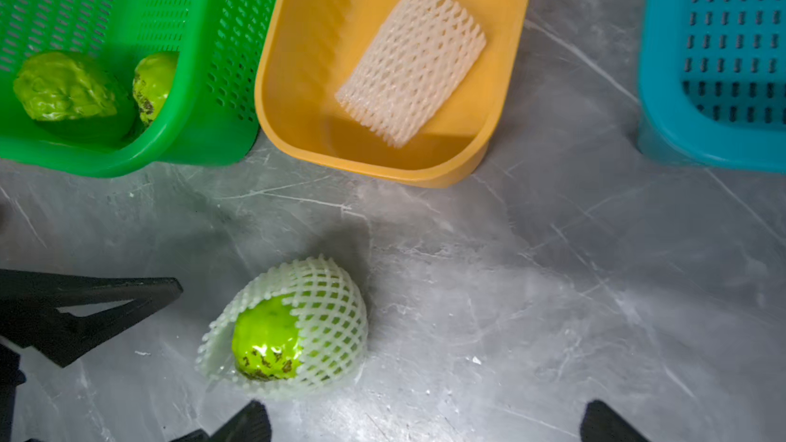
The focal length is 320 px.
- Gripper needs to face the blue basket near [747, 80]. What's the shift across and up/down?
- Right: 20.6 centimeters / up: 8.1 centimeters.
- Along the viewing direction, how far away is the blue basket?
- 19.9 centimeters.
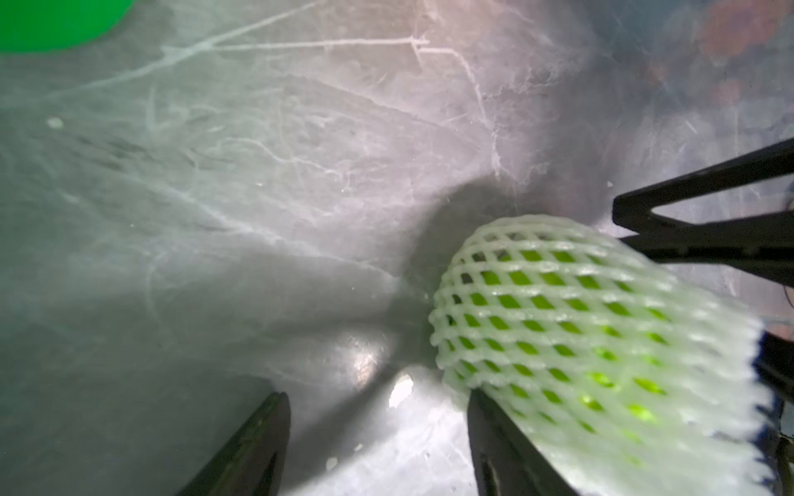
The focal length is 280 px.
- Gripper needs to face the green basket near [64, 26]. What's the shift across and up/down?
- Left: 8.1 centimeters / up: 10.4 centimeters.
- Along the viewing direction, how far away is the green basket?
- 7.1 centimeters.
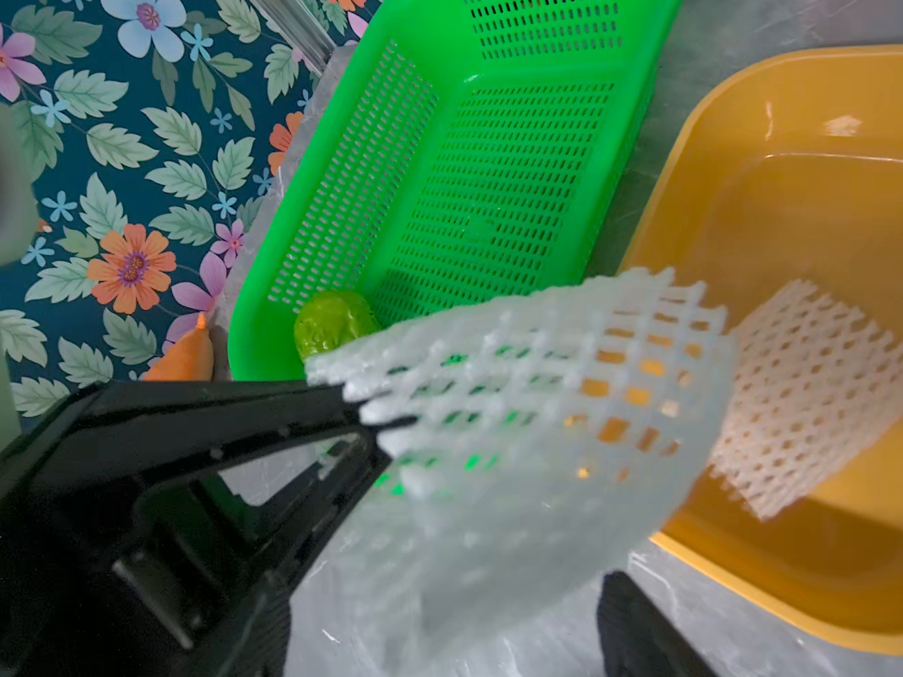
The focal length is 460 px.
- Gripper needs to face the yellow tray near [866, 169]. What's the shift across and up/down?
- Right: 24.2 centimeters / up: 4.8 centimeters.
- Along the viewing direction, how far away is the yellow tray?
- 26.0 centimeters.
